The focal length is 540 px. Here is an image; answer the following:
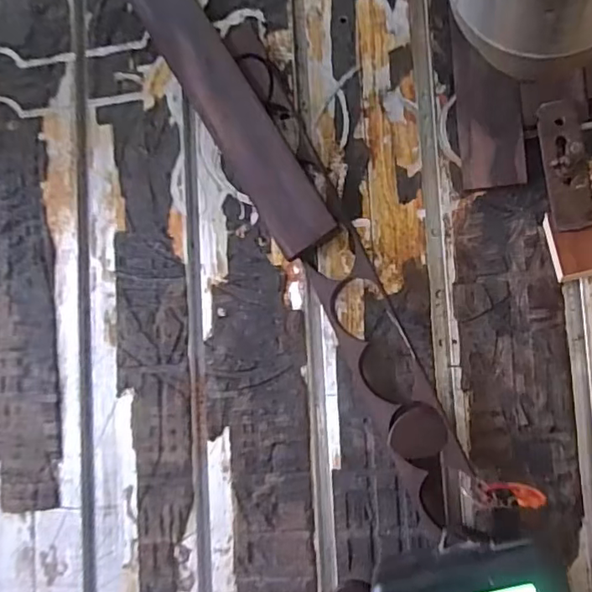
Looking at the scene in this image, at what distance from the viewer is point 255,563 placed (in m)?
0.42

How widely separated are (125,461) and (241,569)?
0.432ft

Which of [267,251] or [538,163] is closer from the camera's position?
[538,163]

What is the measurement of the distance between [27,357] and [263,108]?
0.29 metres

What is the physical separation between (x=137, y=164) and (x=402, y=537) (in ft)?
1.24

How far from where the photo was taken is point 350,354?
41.0 cm

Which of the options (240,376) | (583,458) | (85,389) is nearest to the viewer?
(583,458)

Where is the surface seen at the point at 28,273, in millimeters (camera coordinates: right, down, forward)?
(-223, -16, 524)

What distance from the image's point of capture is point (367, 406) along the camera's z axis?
404mm

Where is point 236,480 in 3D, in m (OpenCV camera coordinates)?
(-0.043, 0.148, 0.434)

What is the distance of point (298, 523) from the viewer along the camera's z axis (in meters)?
0.41

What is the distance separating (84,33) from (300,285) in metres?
0.31

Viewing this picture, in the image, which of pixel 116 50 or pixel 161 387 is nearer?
pixel 161 387

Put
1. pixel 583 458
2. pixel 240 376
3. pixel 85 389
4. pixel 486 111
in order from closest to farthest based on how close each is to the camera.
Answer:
1. pixel 583 458
2. pixel 486 111
3. pixel 240 376
4. pixel 85 389

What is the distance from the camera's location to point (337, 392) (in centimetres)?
41.7

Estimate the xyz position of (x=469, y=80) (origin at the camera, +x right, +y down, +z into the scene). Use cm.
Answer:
(13.7, -16.4, 40.5)

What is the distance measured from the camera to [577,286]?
37.6 centimetres

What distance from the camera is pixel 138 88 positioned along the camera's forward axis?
0.51 m

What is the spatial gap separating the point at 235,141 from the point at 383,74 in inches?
5.15

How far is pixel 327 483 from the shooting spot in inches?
16.31

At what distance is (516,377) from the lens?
0.37m

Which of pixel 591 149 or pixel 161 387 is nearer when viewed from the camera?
pixel 591 149

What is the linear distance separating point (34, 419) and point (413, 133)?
39.6 centimetres
